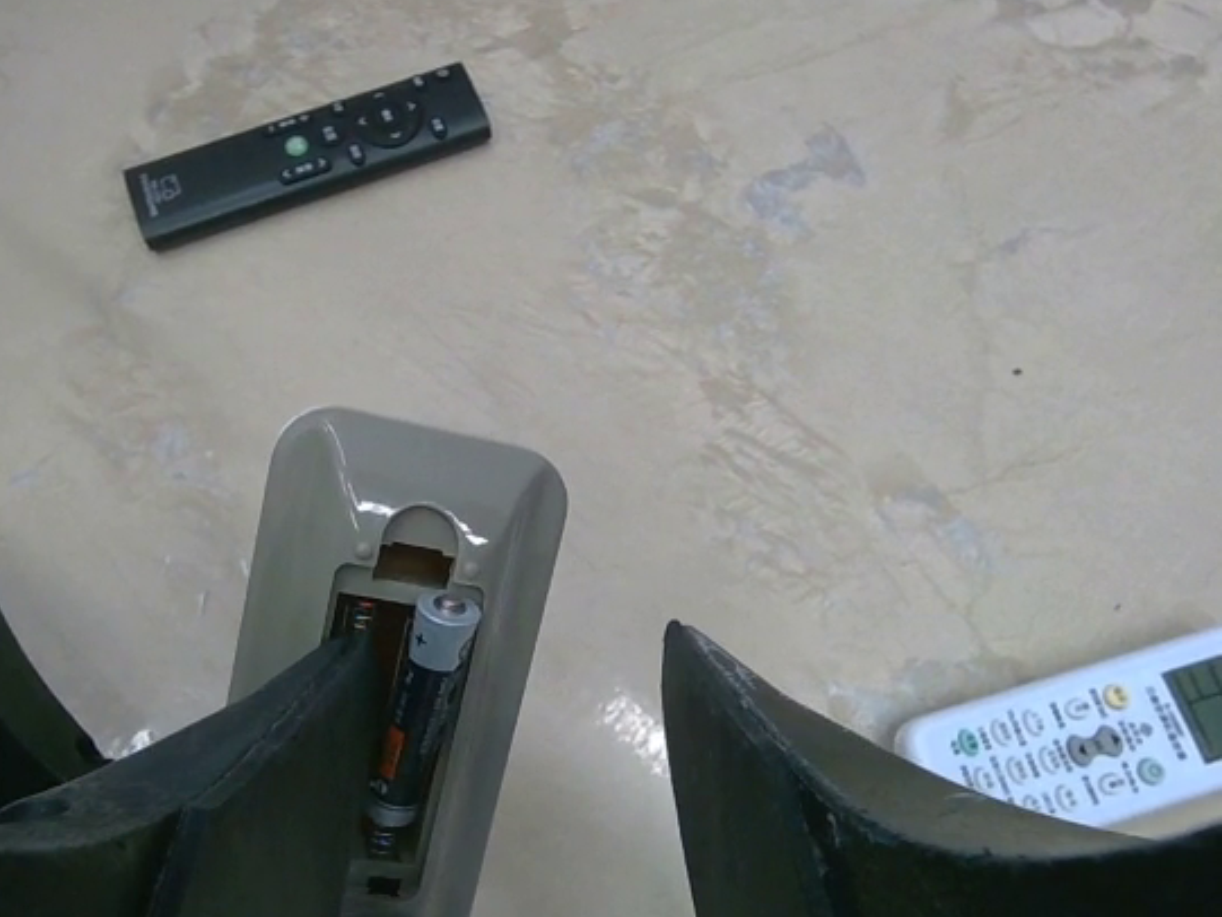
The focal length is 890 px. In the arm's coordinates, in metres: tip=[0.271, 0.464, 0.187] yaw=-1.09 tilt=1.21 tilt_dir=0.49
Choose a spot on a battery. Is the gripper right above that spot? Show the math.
Battery: pixel (446, 619)
Spot straight below the gripper: (508, 644)
Gap right in the picture ≈ -0.009 m
Gap up in the picture ≈ 0.000 m
Picture right, in the arm's axes = (cos(yaw), sin(yaw)) = (cos(-1.09), sin(-1.09)) = (0.462, -0.887)
Picture up, in the arm's axes = (-sin(yaw), cos(yaw)) = (0.887, 0.462)
Move = gap right · picture right + gap up · picture up = -0.009 · (0.462, -0.887) + 0.000 · (0.887, 0.462) = (-0.004, 0.008) m
Goal = tip + move = (0.271, 0.464) + (-0.004, 0.008) = (0.267, 0.472) m
Distance to move = √((-0.004)² + 0.008²) = 0.009 m
Lined up (within 0.02 m)? 0.009 < 0.02, so yes
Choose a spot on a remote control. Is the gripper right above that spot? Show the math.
Remote control: pixel (315, 152)
Spot straight below the gripper: (508, 644)
Gap right in the picture ≈ -0.086 m
Gap up in the picture ≈ 0.238 m
Picture right, in the arm's axes = (cos(yaw), sin(yaw)) = (cos(-1.09), sin(-1.09)) = (0.462, -0.887)
Picture up, in the arm's axes = (-sin(yaw), cos(yaw)) = (0.887, 0.462)
Move = gap right · picture right + gap up · picture up = -0.086 · (0.462, -0.887) + 0.238 · (0.887, 0.462) = (0.171, 0.186) m
Goal = tip + move = (0.271, 0.464) + (0.171, 0.186) = (0.442, 0.650) m
Distance to move = √(0.171² + 0.186²) = 0.253 m
Lined up (within 0.02 m)? 0.253 ≥ 0.02, so no
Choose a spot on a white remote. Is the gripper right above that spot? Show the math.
White remote: pixel (1114, 739)
Spot straight below the gripper: (508, 644)
Gap right in the picture ≈ 0.191 m
Gap up in the picture ≈ -0.001 m
Picture right, in the arm's axes = (cos(yaw), sin(yaw)) = (cos(-1.09), sin(-1.09)) = (0.462, -0.887)
Picture up, in the arm's axes = (-sin(yaw), cos(yaw)) = (0.887, 0.462)
Move = gap right · picture right + gap up · picture up = 0.191 · (0.462, -0.887) + (-0.001) · (0.887, 0.462) = (0.087, -0.170) m
Goal = tip + move = (0.271, 0.464) + (0.087, -0.170) = (0.358, 0.294) m
Distance to move = √(0.087² + (-0.170)²) = 0.191 m
Lined up (within 0.02 m)? 0.191 ≥ 0.02, so no
